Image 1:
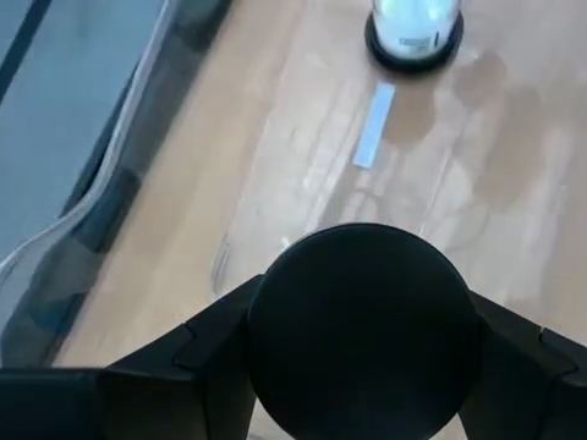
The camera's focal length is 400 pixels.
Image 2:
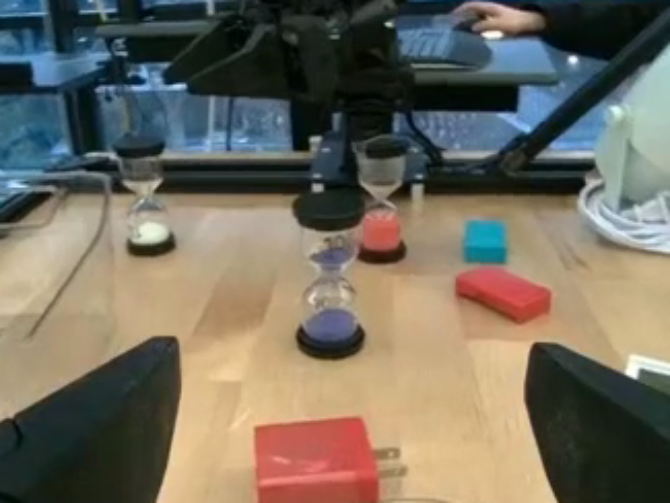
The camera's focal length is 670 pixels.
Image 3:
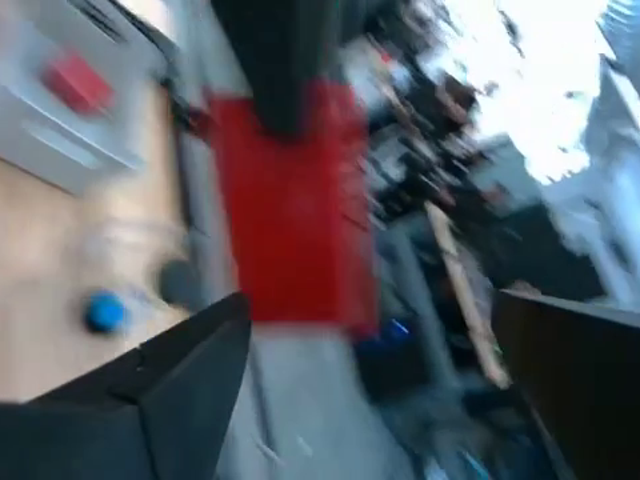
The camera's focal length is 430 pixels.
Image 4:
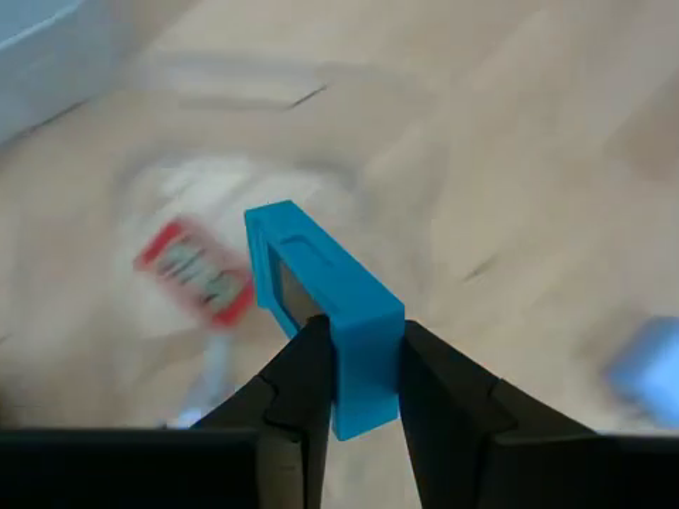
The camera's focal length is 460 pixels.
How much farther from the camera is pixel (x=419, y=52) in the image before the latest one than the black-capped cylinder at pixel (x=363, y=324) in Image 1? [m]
3.469

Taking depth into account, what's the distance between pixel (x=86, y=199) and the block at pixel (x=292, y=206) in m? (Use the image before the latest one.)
0.419

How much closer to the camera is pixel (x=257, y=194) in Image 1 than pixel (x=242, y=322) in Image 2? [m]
0.276

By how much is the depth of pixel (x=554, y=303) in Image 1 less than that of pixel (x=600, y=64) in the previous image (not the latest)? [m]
3.166

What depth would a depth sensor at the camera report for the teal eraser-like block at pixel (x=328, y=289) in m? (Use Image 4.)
0.098

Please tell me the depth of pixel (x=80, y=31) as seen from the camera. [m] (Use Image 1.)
1.352

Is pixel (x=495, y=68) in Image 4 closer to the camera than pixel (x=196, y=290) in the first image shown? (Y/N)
N

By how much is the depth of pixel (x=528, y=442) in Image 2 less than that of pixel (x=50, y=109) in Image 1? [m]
0.973

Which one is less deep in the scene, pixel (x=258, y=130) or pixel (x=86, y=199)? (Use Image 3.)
pixel (x=258, y=130)

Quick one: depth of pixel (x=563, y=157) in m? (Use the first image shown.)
0.172

